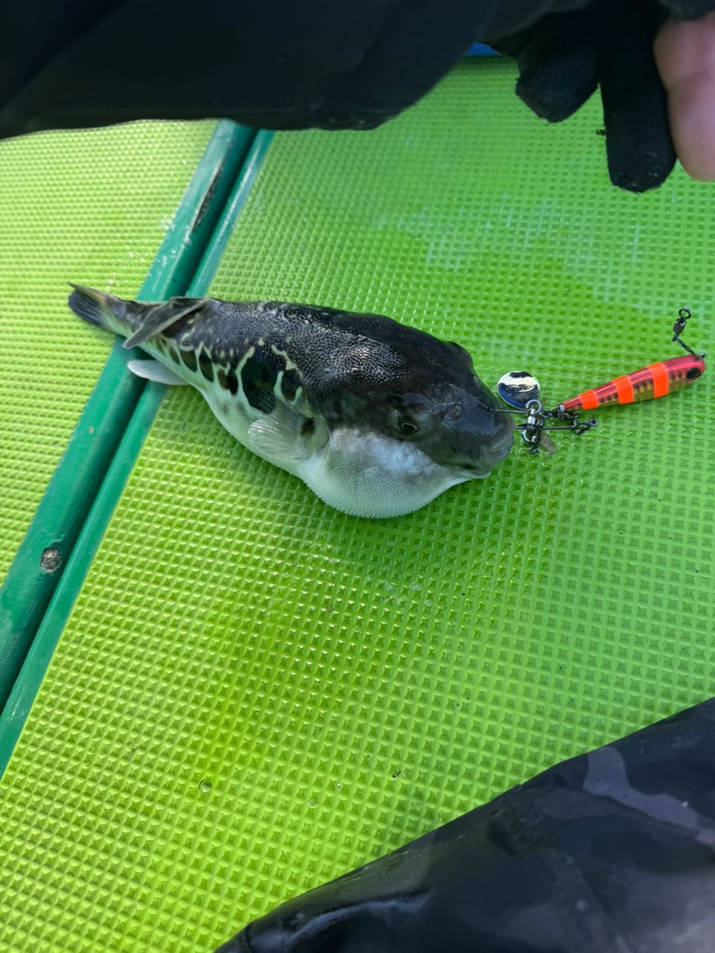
Depth of the orange striped lure body at pixel (640, 383) from the viewer (centimetres)?
35.5 cm
Hey, how wide's the orange striped lure body at pixel (640, 383) (centimetres)?
1.3 cm
What's the biggest dimension of the orange striped lure body at pixel (640, 383) (centimetres)?
6.6 cm
